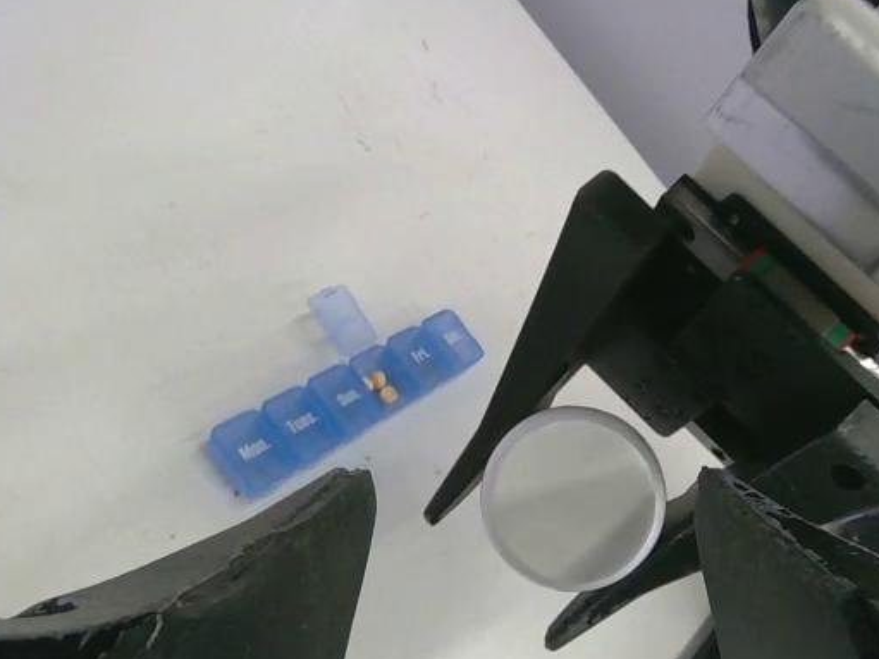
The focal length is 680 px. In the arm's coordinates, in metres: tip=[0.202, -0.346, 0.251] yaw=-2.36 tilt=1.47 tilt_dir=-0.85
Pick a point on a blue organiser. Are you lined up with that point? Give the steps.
Blue organiser: at (307, 420)
Spot straight below the gripper: (489, 513)
Offset right in the picture ≈ -0.017 m
Offset up in the picture ≈ 0.116 m
Picture right, in the arm's axes = (cos(yaw), sin(yaw)) = (cos(-2.36), sin(-2.36)) = (-0.710, -0.704)
Picture up, in the arm's axes = (-sin(yaw), cos(yaw)) = (0.704, -0.710)
Move = offset right × picture right + offset up × picture up = -0.017 × (-0.710, -0.704) + 0.116 × (0.704, -0.710) = (0.094, -0.070) m
Target = tip + move = (0.202, -0.346) + (0.094, -0.070) = (0.296, -0.416) m
Length of the move = √(0.094² + (-0.070)²) = 0.117 m
Lined up (within 0.02 m)? 0.117 ≥ 0.02, so no
